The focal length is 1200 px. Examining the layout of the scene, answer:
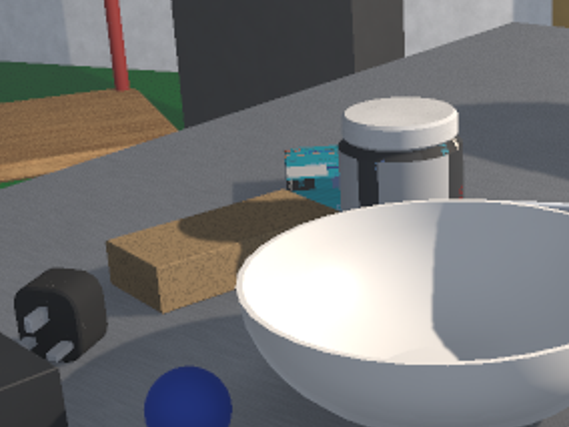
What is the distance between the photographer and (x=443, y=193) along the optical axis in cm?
70.4

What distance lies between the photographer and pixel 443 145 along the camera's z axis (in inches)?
27.62

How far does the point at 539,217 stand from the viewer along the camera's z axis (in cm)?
63.9

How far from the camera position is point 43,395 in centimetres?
57.0

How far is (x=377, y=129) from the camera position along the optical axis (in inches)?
27.20

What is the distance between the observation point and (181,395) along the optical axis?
533 millimetres

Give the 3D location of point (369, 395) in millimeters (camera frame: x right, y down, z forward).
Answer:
(35, 76, 496)

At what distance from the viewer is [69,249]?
81.1cm

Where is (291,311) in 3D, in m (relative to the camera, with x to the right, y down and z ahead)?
(0.004, 0.050, 0.618)

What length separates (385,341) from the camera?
632 millimetres

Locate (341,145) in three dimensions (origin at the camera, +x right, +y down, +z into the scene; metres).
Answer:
(0.034, -0.041, 0.723)

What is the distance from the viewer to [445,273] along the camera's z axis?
658 mm
